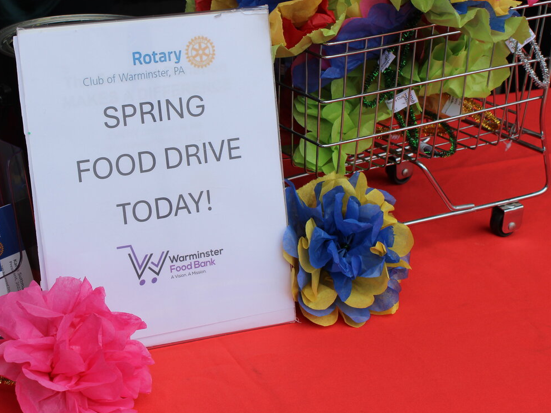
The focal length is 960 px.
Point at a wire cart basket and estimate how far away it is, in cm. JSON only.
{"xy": [424, 103], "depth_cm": 90.4}
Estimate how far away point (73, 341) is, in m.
0.74
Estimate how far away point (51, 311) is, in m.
0.75
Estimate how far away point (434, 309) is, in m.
0.87
